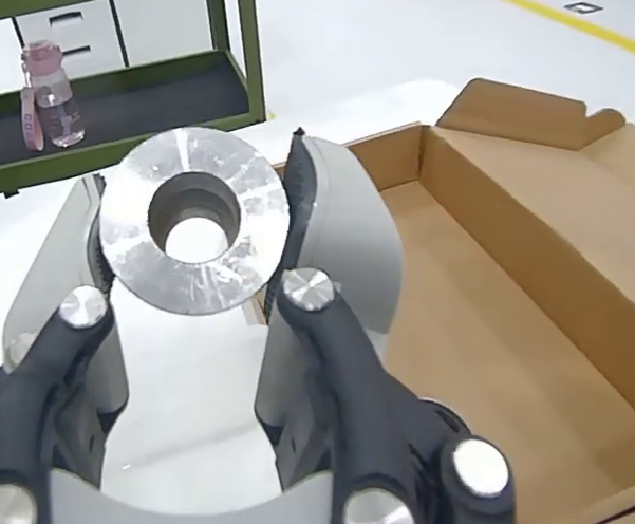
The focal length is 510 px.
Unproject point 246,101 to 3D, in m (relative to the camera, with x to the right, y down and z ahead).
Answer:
(-0.153, -0.335, 1.034)

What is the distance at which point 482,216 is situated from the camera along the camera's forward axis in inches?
17.97

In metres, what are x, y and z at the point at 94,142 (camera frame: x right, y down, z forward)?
(-0.465, -0.241, 0.965)

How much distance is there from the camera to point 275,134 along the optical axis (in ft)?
2.001

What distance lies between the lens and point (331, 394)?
8.1cm

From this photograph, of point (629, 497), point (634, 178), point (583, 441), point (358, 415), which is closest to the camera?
point (358, 415)

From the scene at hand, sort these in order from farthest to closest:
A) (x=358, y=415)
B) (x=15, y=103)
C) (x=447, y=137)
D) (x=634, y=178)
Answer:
(x=15, y=103) → (x=634, y=178) → (x=447, y=137) → (x=358, y=415)

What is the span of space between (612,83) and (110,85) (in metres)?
1.663

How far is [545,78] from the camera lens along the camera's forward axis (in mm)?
1844

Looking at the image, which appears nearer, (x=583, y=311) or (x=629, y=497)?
(x=629, y=497)

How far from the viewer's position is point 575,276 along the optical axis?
38.4 cm

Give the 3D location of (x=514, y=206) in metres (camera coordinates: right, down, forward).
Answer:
(0.147, -0.043, 0.418)

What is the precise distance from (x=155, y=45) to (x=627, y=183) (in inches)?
71.84

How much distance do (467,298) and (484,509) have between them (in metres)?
0.368

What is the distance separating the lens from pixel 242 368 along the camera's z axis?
0.400m

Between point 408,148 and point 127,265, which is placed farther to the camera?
point 408,148

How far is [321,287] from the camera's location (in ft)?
0.309

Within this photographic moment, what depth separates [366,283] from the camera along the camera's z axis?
4.19 inches

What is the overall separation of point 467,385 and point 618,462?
0.092 m

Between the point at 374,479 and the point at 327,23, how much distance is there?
8.163 feet

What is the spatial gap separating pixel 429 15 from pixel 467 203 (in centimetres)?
214.9

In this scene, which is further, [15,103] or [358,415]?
[15,103]

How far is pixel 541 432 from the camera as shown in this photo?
362 millimetres
